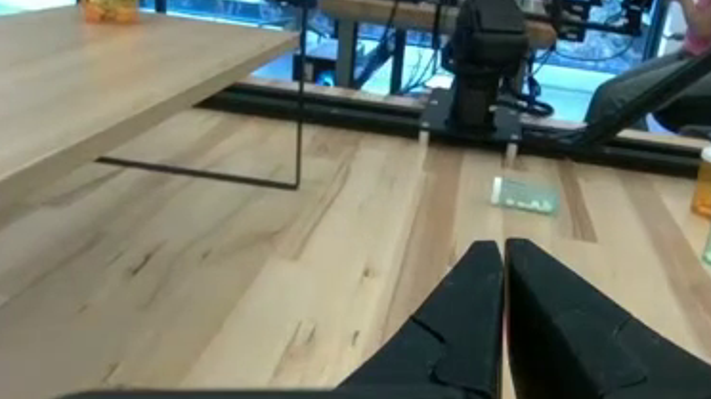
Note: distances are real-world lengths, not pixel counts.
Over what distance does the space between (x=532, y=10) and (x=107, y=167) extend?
6.189ft

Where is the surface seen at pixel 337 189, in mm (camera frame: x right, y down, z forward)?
(-15, -10, 600)

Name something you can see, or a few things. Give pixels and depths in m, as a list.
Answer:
- table [629,251]: 0.526 m

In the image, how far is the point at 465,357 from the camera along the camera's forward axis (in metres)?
0.065

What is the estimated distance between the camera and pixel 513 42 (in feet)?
2.251

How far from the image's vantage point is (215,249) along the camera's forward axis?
48.8 cm

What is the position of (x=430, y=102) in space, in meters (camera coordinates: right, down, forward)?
(0.100, -0.128, 0.802)

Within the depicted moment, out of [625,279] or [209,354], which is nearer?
[209,354]

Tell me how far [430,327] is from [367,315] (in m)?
0.353

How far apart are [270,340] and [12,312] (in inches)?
6.06

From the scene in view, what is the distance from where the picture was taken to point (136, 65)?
0.382 metres

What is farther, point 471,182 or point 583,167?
point 583,167

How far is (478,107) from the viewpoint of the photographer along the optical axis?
28.79 inches

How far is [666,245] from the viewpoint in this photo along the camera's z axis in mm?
538

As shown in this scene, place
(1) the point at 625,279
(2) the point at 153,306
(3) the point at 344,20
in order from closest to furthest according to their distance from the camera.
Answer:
(2) the point at 153,306
(1) the point at 625,279
(3) the point at 344,20

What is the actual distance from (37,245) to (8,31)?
150 millimetres

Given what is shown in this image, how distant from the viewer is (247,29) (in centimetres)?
52.8

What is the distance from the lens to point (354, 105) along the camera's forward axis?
80.6cm
